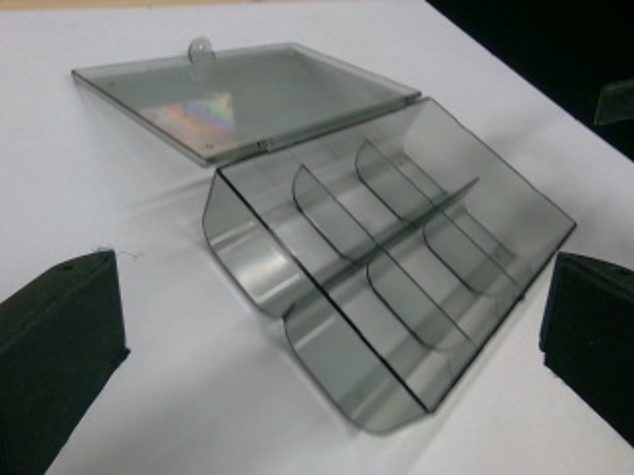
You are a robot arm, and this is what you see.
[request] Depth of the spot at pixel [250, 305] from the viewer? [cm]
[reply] roughly 19.3 cm
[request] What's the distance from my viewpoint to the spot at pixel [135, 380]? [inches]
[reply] roughly 6.1 in
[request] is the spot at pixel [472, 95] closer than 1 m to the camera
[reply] yes
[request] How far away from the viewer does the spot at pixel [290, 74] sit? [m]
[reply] roughly 0.326 m
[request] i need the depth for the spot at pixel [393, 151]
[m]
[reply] roughly 0.310 m
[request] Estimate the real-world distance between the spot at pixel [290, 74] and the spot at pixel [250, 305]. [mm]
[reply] roughly 205 mm
